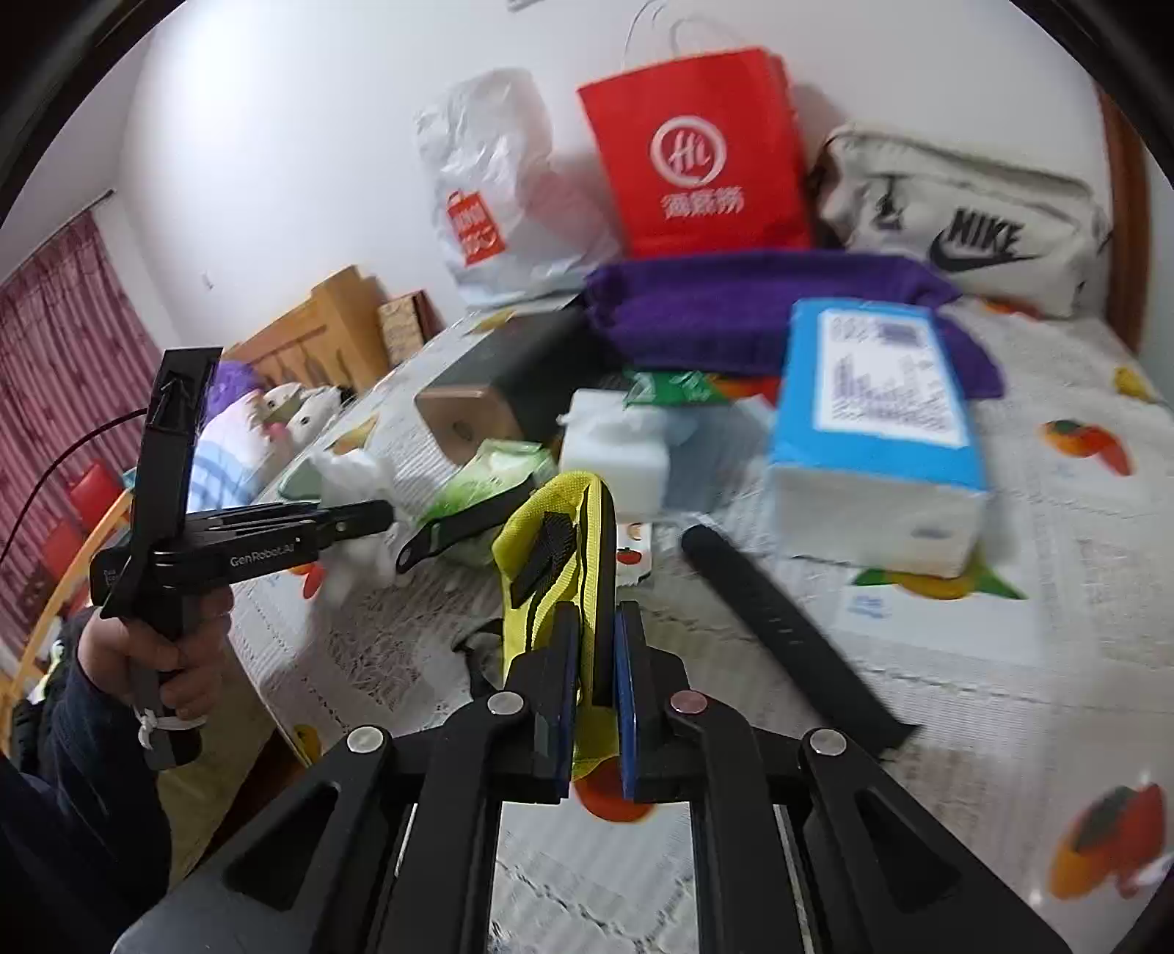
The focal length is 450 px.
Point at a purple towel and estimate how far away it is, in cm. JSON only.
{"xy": [674, 326], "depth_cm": 30.4}
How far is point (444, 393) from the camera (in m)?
0.274
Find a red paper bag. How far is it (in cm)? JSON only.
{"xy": [698, 140], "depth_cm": 37.0}
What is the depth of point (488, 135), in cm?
40.0
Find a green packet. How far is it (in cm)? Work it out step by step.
Position in the image: (662, 389)
Opposite edges: (630, 389), (716, 388)
Size in pixels = √((716 - 630)² + (389 - 388)²) = 86 px
True size ≈ 4.8 cm
Depth = focal length · true size / size in pixels = 450 · 4.8 / 86 = 25.1 cm
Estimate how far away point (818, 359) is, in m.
0.192
